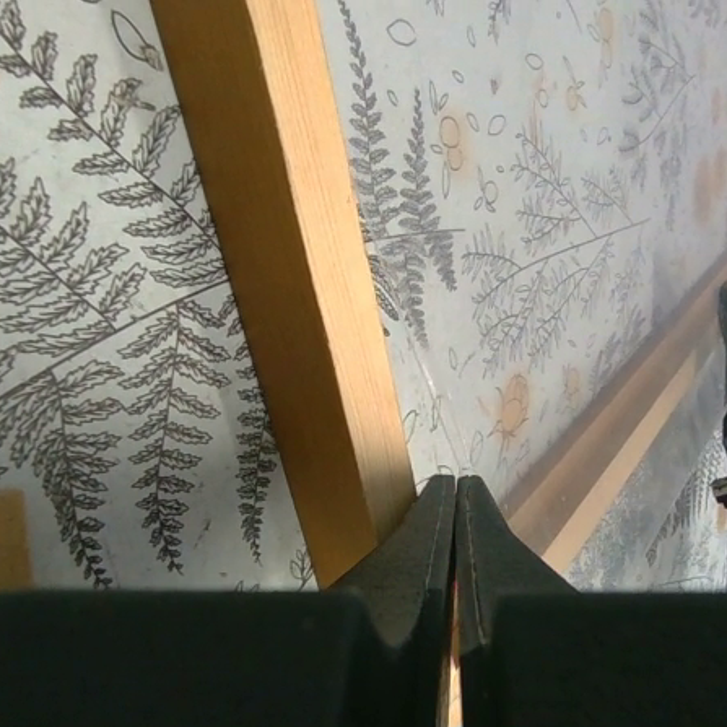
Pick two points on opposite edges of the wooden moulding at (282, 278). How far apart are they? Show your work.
Actual size ≈ 2.4 cm
Edge pixels: (235, 292), (365, 255)
Size in pixels = √((365 - 235)² + (292 - 255)²) = 135 px
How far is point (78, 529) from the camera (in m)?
0.104
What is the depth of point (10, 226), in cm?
9.2
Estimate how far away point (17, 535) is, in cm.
9.3
